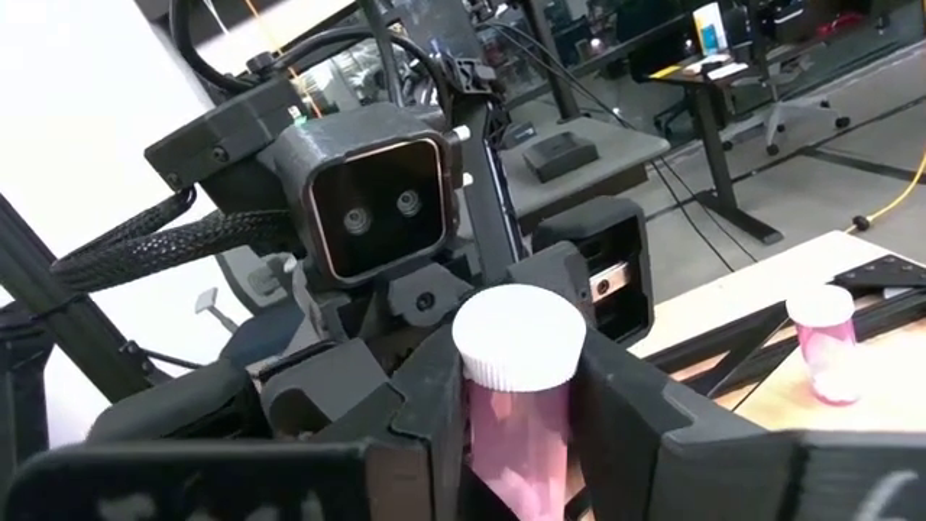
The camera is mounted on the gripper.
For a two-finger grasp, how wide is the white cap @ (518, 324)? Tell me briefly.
Maybe 2.5 centimeters.
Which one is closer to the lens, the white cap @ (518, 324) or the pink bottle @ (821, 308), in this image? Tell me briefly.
Closer: the white cap
